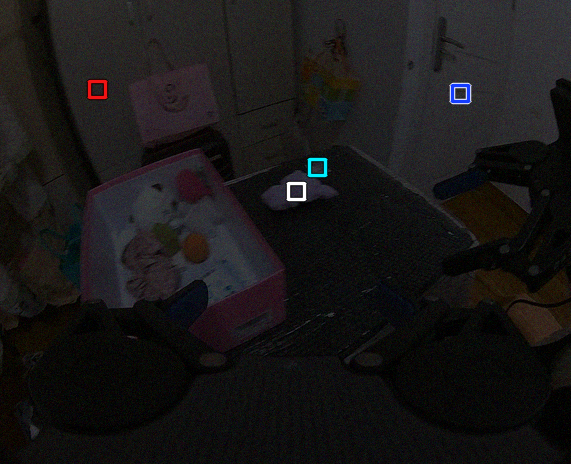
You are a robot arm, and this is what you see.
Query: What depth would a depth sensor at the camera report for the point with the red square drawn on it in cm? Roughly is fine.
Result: 72
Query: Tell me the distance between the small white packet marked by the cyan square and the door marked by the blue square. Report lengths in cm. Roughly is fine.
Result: 90
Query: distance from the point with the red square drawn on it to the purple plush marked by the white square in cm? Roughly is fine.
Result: 90
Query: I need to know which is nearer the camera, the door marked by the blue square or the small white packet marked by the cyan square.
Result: small white packet
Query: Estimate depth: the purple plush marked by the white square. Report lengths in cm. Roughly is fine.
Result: 44
